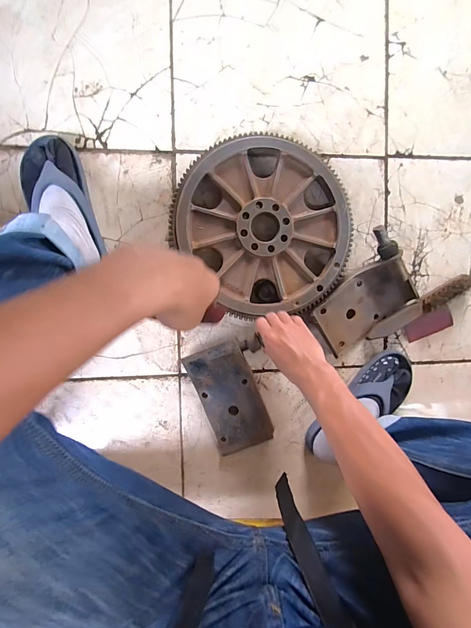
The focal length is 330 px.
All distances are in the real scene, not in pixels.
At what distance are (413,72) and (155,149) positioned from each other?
1.663 feet

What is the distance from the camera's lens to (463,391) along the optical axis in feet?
2.248

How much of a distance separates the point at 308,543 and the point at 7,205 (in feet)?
2.198

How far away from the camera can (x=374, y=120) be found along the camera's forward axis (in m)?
0.623

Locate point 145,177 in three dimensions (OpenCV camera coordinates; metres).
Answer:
(-0.162, -0.243, 0.587)

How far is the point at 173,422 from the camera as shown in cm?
61.4

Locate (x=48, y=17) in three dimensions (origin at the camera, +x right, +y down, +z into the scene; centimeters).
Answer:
(-31.1, -49.3, 54.4)

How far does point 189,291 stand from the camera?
0.773ft

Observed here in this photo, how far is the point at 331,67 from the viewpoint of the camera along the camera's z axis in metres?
0.610

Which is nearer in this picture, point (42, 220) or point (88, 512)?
point (88, 512)

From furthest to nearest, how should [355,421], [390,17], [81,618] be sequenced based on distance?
[390,17]
[355,421]
[81,618]

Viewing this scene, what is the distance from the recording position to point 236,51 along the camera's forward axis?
591 mm

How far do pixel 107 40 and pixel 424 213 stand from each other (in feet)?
2.144

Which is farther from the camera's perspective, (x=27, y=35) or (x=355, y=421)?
(x=27, y=35)

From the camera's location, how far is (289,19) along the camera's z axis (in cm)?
59.6

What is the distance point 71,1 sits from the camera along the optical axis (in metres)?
0.548

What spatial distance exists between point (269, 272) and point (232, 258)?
0.230ft

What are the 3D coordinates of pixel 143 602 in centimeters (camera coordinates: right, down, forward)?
(-7.7, 24.0, 27.2)

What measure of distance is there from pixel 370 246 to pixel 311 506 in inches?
20.28

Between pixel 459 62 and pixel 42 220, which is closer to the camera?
pixel 42 220

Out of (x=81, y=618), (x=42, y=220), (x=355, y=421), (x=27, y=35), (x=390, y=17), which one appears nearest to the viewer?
(x=81, y=618)

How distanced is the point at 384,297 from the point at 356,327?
82mm

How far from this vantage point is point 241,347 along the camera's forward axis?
0.561m
